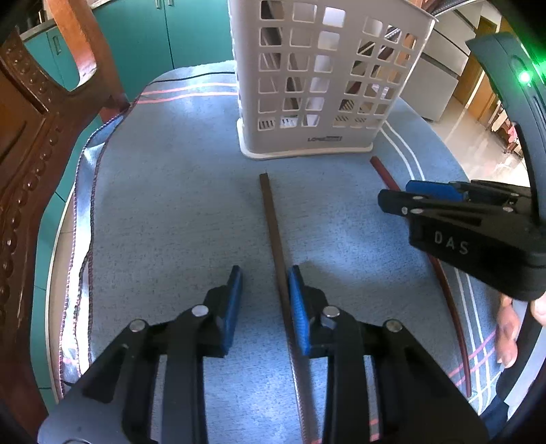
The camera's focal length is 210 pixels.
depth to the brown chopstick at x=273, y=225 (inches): 5.6
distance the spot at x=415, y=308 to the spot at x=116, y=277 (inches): 7.8
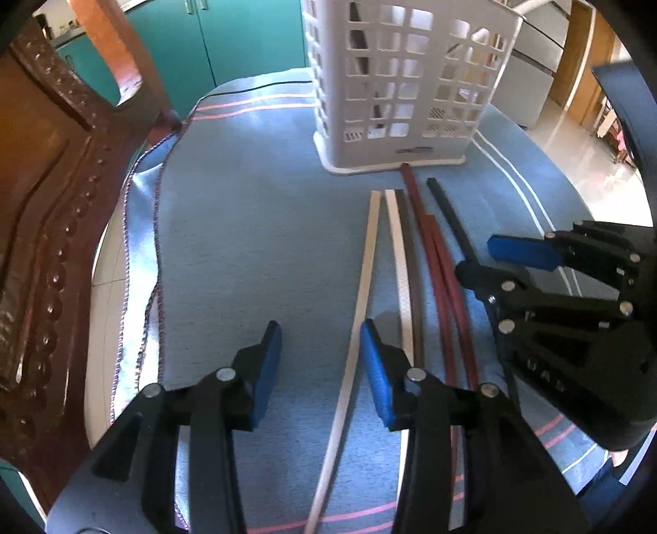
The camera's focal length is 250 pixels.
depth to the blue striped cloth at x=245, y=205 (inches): 6.4
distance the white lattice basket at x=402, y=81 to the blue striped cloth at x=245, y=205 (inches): 5.1
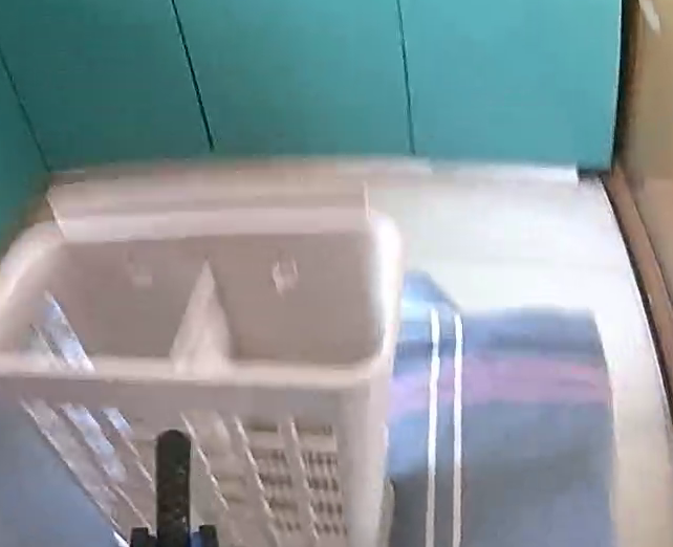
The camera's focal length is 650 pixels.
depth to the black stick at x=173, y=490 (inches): 4.4
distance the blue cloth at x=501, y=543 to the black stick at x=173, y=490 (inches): 8.1
